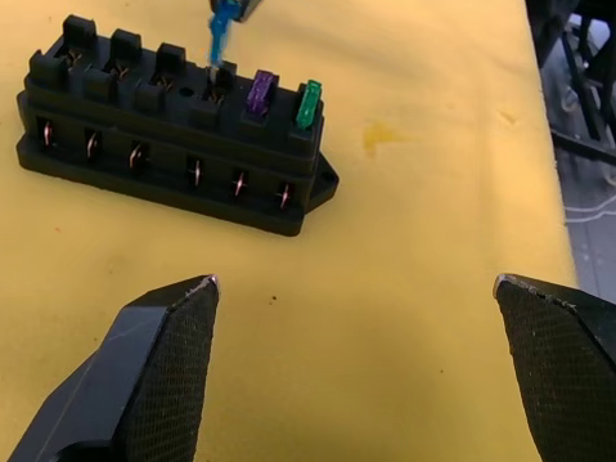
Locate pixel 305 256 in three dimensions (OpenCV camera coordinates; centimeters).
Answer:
(-0.1, 0.8, 16.9)

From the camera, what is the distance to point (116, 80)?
0.516 ft

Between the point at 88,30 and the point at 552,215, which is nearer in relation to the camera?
the point at 88,30

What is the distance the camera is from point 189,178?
6.55 inches

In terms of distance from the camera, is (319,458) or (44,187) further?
(44,187)

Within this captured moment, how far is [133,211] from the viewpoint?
6.40 inches

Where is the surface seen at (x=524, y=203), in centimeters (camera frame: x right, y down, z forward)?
(9.5, -1.2, 22.2)

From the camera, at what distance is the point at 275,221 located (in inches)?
6.64

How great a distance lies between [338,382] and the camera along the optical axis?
138 millimetres

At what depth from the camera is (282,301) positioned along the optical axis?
6.10 inches

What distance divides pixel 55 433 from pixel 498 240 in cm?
18.0

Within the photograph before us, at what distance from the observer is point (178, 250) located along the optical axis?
0.16 m

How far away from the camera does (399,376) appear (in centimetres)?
14.4

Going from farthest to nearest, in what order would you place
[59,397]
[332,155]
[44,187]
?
[332,155]
[44,187]
[59,397]

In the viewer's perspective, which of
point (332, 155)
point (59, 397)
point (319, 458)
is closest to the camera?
point (59, 397)

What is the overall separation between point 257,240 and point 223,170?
0.03 meters

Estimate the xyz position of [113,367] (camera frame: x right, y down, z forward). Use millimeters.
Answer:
(-25, 18, 65)

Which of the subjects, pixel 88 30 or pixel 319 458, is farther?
pixel 88 30

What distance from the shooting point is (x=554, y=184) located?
239 millimetres

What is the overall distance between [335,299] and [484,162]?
0.12 m

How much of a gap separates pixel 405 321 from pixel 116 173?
0.341 feet

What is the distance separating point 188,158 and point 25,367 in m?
0.08

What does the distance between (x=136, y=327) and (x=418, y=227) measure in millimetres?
138
